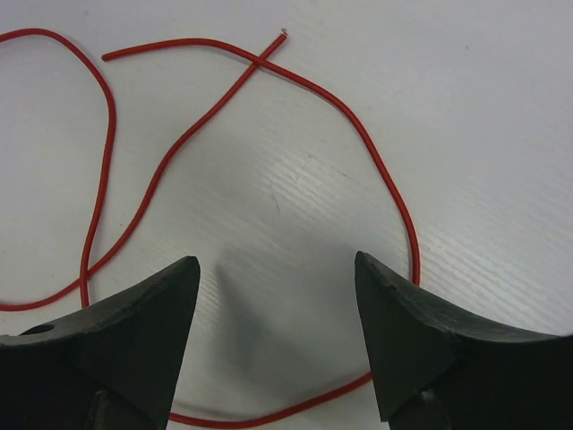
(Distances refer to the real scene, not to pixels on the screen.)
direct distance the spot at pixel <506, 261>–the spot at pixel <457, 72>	8.7 cm.
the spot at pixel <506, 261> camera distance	15.1 cm.
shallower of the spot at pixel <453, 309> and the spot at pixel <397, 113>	The spot at pixel <453, 309>.
